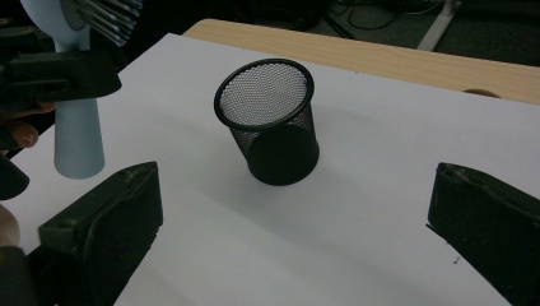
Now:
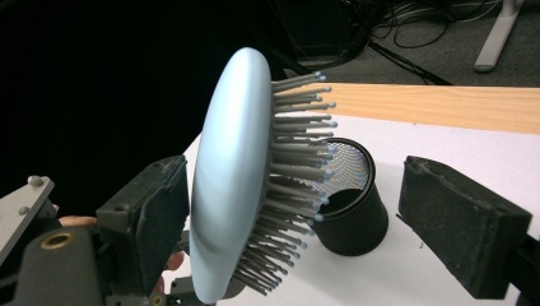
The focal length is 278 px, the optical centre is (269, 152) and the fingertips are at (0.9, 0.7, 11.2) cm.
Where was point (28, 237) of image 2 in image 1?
out of view
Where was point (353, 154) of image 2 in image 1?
[293, 75]
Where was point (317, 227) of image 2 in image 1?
[245, 150]
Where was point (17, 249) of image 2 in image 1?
out of view
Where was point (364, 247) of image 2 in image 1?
[291, 178]
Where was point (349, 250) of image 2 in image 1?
[274, 179]
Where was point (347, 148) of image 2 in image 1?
[288, 69]
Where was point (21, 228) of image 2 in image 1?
out of view
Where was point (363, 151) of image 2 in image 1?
[305, 72]
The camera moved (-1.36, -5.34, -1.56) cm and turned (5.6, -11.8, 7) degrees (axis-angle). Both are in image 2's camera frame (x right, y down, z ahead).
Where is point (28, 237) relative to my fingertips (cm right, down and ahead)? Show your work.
In image 1: out of view, so can't triangulate
Estimated depth ≈ 14.1 cm
Right of the camera = (x - centre x) × depth / focal length = (28 - 269) × 14.1 / 278 = -12.2 cm
Down from the camera = (y - centre y) × depth / focal length = (237 - 152) × 14.1 / 278 = 4.3 cm
From the fingertips = (right, down, depth) - fingertips = (-12.2, 4.3, 14.1) - (0.9, 0.7, 11.2) = (-13.1, 3.6, 2.9) cm
Would closing now pinch that exact spot? no
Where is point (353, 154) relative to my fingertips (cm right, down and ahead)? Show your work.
In image 1: (293, 75)
Lens distortion: small
With the camera's turn undone = (293, 75) rotated by (-5.6, 11.8, -7) degrees = (343, 95)
Disparity in y = 95 - 154 = -59 px
Pixels from centre = 95 - 152 = -57 px
Depth = (focal length × move down - pixels from centre × move ahead) / disparity = (278 × (-5.34) - (-57) × (-1.56)) / (-59) = (-1484.52 - 88.92) / (-59) = -1573.44 / (-59) = 26.7 cm
Right of the camera = (x - centre x) × depth / focal length = (353 - 269) × 26.7 / 278 = 8.1 cm
Down from the camera = (y - centre y) × depth / focal length = (154 - 152) × 26.7 / 278 = 0.2 cm
From the fingertips = (right, down, depth) - fingertips = (8.1, 0.2, 26.7) - (0.9, 0.7, 11.2) = (7.2, -0.5, 15.5) cm
Would closing now pinch that exact spot? no
